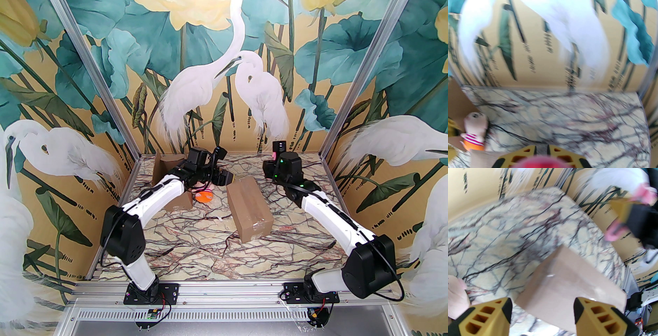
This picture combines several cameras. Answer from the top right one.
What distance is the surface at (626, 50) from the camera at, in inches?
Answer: 12.1
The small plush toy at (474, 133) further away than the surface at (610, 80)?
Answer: no
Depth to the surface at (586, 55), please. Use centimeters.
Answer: 37.5
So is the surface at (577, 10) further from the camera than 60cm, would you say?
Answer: no
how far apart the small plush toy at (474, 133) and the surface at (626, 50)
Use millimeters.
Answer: 643
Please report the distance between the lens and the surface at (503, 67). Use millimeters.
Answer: 496
